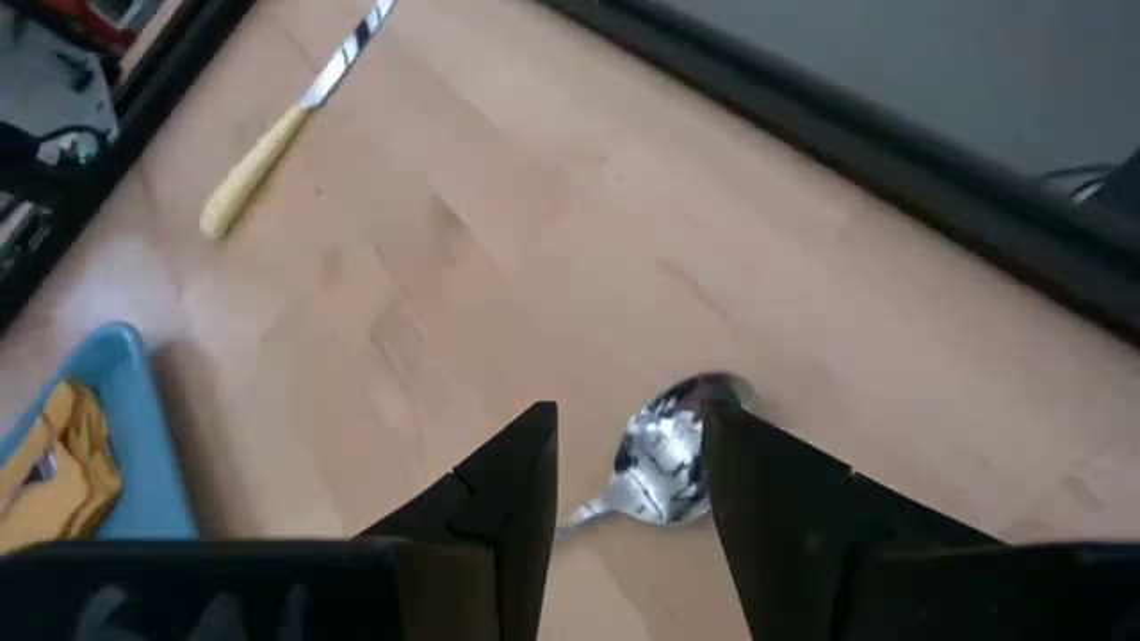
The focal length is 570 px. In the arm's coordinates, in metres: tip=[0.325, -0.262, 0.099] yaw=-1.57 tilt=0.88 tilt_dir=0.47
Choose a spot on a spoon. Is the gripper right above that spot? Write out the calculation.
Spoon: pixel (654, 490)
Where the gripper would land: (747, 481)
Gap right in the image: about -0.027 m
Gap up in the image: about -0.003 m
Image right, in the arm's axes = (cos(yaw), sin(yaw)) = (cos(-1.57), sin(-1.57)) = (0.001, -1.000)
Image up, in the arm's axes = (-sin(yaw), cos(yaw)) = (1.000, 0.001)
Move = gap right * image right + gap up * image up = -0.027 * (0.001, -1.000) + (-0.003) * (1.000, 0.001) = (-0.003, 0.027) m
Target = tip + move = (0.325, -0.262) + (-0.003, 0.027) = (0.322, -0.235) m
Distance to move = sqrt((-0.003)^2 + 0.027^2) = 0.027 m
Lined up (within 0.02 m)? 0.027 >= 0.02, so no
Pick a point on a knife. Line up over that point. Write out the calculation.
Knife: pixel (227, 202)
Where the gripper would land: (747, 481)
Gap right in the image: about -0.328 m
Gap up in the image: about 0.204 m
Image right, in the arm's axes = (cos(yaw), sin(yaw)) = (cos(-1.57), sin(-1.57)) = (0.001, -1.000)
Image up, in the arm's axes = (-sin(yaw), cos(yaw)) = (1.000, 0.001)
Move = gap right * image right + gap up * image up = -0.328 * (0.001, -1.000) + 0.204 * (1.000, 0.001) = (0.204, 0.328) m
Target = tip + move = (0.325, -0.262) + (0.204, 0.328) = (0.529, 0.066) m
Distance to move = sqrt(0.204^2 + 0.328^2) = 0.386 m
Lined up before moving (within 0.02 m)? 0.386 >= 0.02, so no
